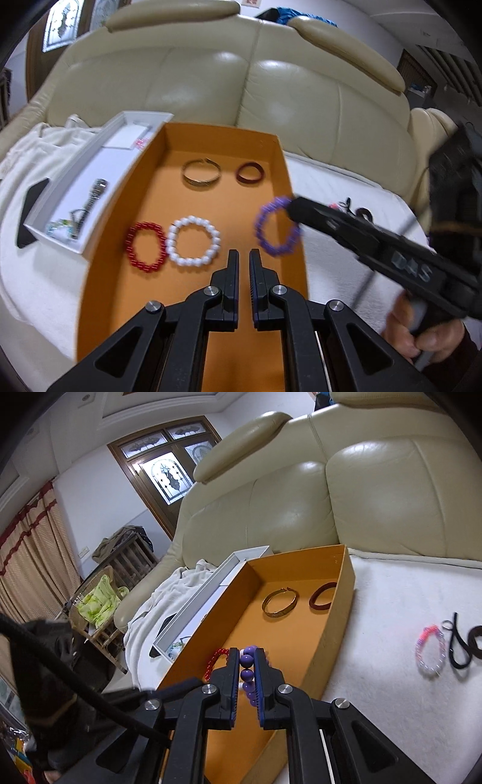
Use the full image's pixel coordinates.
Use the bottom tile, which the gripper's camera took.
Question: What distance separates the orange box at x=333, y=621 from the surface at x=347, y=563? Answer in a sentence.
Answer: The distance separating the orange box at x=333, y=621 and the surface at x=347, y=563 is roughly 9.1 cm.

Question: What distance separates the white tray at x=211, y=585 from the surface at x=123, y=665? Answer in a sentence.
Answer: The distance separating the white tray at x=211, y=585 and the surface at x=123, y=665 is roughly 150.1 cm.

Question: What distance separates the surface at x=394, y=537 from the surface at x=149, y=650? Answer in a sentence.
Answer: The distance separating the surface at x=394, y=537 and the surface at x=149, y=650 is roughly 64.2 cm.

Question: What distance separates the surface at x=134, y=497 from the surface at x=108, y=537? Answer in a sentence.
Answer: The distance separating the surface at x=134, y=497 and the surface at x=108, y=537 is roughly 73.3 cm.

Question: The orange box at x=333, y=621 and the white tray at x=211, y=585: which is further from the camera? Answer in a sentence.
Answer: Out of the orange box at x=333, y=621 and the white tray at x=211, y=585, the one further from the camera is the white tray.

